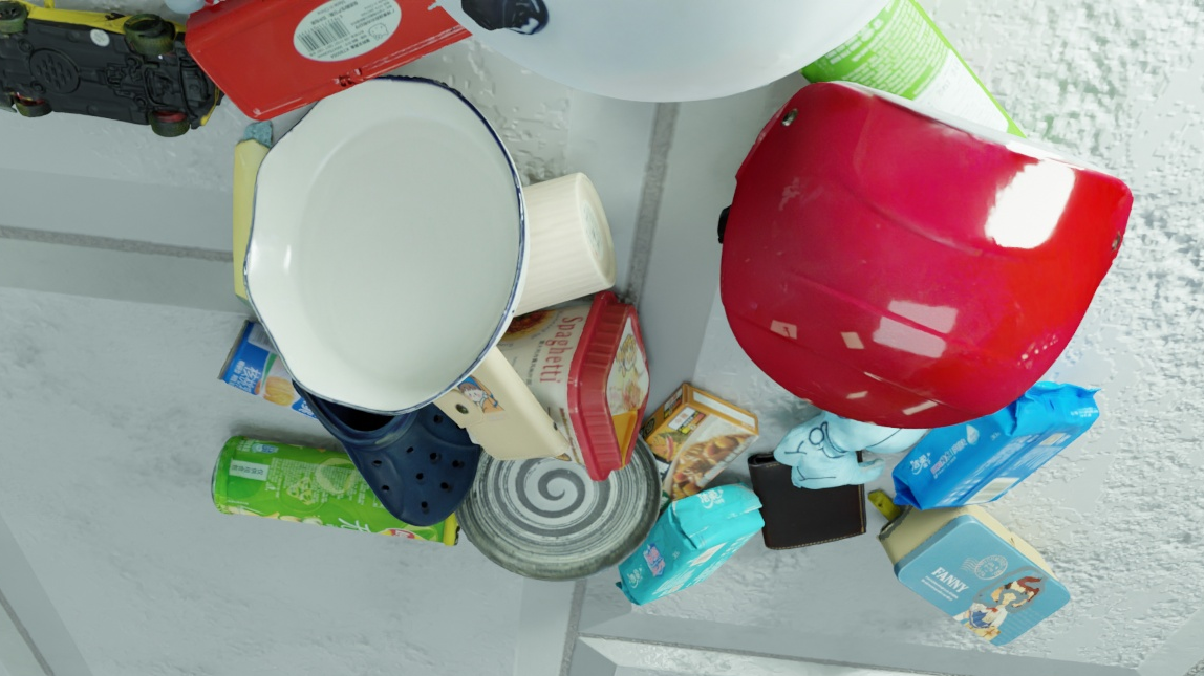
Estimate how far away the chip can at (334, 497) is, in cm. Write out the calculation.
Edges: (212, 480), (455, 516)
Physical span parallel to the image plane ≈ 22.0 cm
Span in the image = sqrt((455 - 212)^2 + (516 - 480)^2) = 246 px
Focal length ≈ 960 px
Distance from the camera = focal length * physical span / span in the image = 960 * 22.0 / 246 = 85.9 cm
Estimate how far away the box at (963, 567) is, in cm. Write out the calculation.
Edges: (901, 513), (1042, 621)
Physical span parallel to the image plane ≈ 15.9 cm
Span in the image = sqrt((1042 - 901)^2 + (621 - 513)^2) = 178 px
Distance from the camera = focal length * physical span / span in the image = 960 * 15.9 / 178 = 85.8 cm
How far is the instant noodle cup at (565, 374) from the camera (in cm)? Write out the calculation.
Edges: (524, 315), (621, 468)
Physical span parallel to the image plane ≈ 13.6 cm
Span in the image = sqrt((621 - 524)^2 + (468 - 315)^2) = 181 px
Distance from the camera = focal length * physical span / span in the image = 960 * 13.6 / 181 = 72.1 cm
